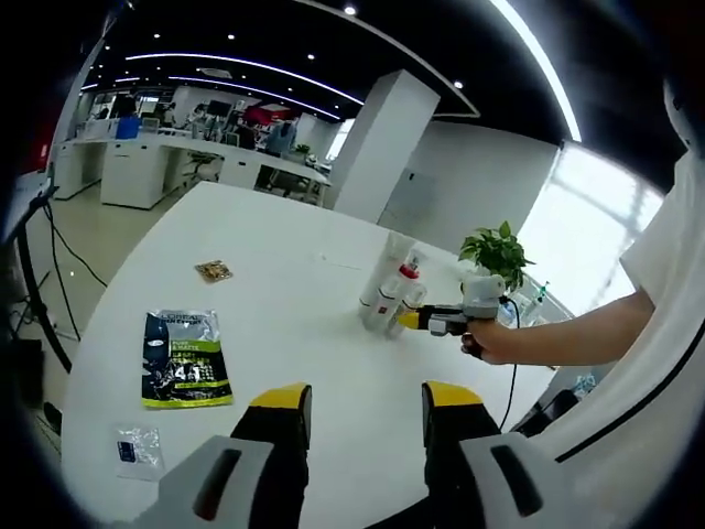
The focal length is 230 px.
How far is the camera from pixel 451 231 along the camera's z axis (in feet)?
9.203

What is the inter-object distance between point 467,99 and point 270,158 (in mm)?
2686

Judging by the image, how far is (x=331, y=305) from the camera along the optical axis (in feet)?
1.496

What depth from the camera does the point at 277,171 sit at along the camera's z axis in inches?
115.17

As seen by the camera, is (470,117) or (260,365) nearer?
(260,365)

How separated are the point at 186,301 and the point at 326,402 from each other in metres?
0.259

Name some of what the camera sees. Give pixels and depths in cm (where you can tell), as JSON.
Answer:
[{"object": "small brown packet", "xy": [213, 270], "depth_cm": 37.5}, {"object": "green-and-black sachet", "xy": [185, 358], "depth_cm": 21.2}, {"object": "potted plant", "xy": [496, 257], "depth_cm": 96.1}, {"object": "small clear packet", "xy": [133, 449]}]

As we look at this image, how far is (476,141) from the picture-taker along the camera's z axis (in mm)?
2588

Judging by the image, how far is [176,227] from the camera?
0.419 meters

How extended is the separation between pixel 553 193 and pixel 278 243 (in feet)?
8.936

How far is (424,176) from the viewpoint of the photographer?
3.248 m

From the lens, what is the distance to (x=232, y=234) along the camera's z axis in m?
0.520

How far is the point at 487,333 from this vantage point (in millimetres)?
343

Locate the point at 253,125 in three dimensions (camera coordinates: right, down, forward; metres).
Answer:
(-2.175, -3.071, 3.520)

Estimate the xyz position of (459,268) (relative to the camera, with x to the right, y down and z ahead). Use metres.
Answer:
(0.599, -0.066, 1.351)

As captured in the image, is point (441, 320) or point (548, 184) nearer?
point (441, 320)

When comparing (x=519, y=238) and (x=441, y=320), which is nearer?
(x=441, y=320)

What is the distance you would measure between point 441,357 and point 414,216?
312.9 cm
